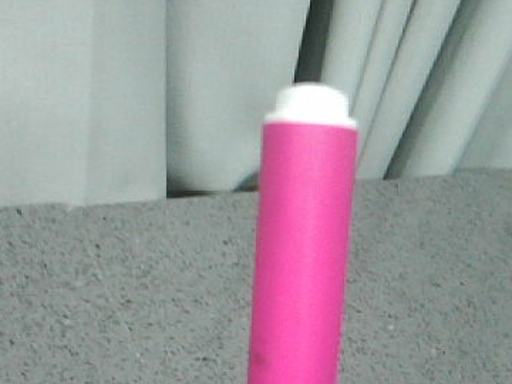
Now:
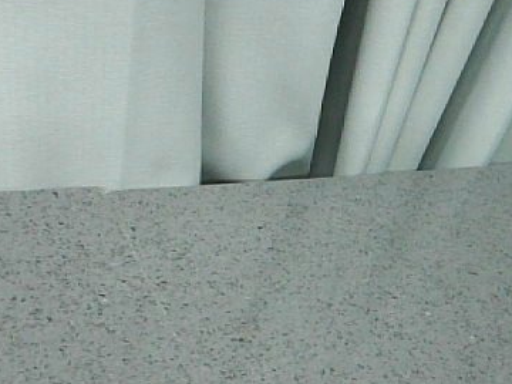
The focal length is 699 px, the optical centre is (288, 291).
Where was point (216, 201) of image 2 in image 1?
[182, 215]
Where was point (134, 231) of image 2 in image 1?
[98, 248]
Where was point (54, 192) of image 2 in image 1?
[18, 210]
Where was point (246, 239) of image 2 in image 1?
[212, 255]
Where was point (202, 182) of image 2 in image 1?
[168, 196]
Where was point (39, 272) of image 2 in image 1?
[1, 294]
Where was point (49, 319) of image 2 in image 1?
[11, 343]
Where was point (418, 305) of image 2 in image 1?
[382, 318]
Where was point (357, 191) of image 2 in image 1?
hidden
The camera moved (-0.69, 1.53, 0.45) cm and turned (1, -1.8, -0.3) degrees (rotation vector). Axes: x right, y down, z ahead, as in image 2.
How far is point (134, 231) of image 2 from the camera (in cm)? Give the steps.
Same point in image 1: (98, 248)
Lens distortion: small
With the camera's turn undone = (98, 248) rotated by (-1, 1.8, 0.3) degrees = (122, 260)
Disparity in y = 260 − 231 = 29 px
Pixels from centre = 260 − 291 = -31 px
Depth = (focal length × move down − pixels from centre × move ahead) ÷ disparity = (699 × 1.53 − (-31) × 0.45) ÷ 29 = (1069.47 − (-13.95)) ÷ 29 = 1083.42 ÷ 29 = 37.4 cm
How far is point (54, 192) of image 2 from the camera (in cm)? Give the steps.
Same point in image 1: (18, 210)
Lens distortion: small
With the camera's turn undone = (18, 210) rotated by (-1, 1.8, 0.3) degrees = (44, 222)
Disparity in y = 222 − 192 = 30 px
Pixels from centre = 222 − 291 = -69 px
Depth = (focal length × move down − pixels from centre × move ahead) ÷ disparity = (699 × 1.53 − (-69) × 0.45) ÷ 30 = (1069.47 − (-31.05)) ÷ 30 = 1100.52 ÷ 30 = 36.7 cm
